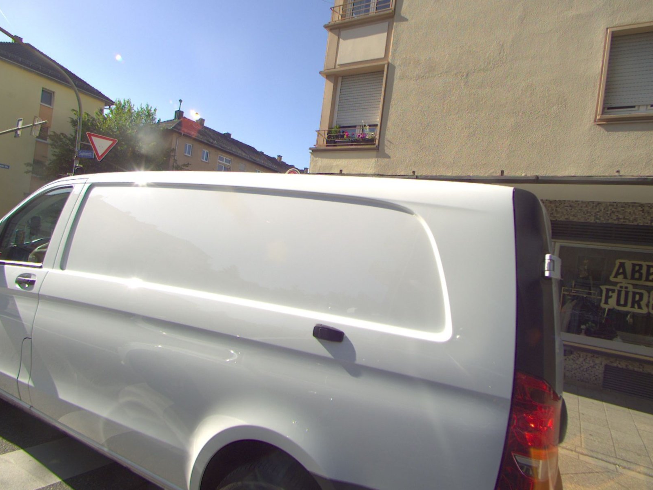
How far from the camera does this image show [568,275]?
129cm

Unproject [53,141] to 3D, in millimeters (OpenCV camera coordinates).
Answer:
(-19979, -7219, 29498)

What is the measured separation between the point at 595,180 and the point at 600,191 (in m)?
0.55

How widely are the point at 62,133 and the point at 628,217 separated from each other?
3877 cm

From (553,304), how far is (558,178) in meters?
5.22

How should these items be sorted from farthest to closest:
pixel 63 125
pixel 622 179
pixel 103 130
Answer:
pixel 63 125 → pixel 103 130 → pixel 622 179

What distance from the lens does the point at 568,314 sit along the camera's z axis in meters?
1.27

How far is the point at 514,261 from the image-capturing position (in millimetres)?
1170

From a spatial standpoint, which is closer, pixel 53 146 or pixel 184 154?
pixel 53 146

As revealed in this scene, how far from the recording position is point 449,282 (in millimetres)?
1445

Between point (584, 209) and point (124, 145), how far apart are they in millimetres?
30187

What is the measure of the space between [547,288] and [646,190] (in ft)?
18.6

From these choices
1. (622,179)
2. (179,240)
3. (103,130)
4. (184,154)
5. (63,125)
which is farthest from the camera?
(184,154)

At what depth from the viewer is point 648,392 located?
232 inches

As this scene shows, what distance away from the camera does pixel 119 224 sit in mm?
2364

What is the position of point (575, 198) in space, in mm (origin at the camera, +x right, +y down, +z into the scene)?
(3943, -707, 6427)

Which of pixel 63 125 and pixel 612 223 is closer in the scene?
pixel 612 223

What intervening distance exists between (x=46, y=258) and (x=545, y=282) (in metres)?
2.69

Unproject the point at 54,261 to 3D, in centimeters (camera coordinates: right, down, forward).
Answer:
(-174, 10, 255)

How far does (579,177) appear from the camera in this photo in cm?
564

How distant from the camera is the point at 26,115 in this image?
102 feet

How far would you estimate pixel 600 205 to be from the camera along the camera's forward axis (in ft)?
21.1

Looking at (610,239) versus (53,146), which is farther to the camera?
(53,146)
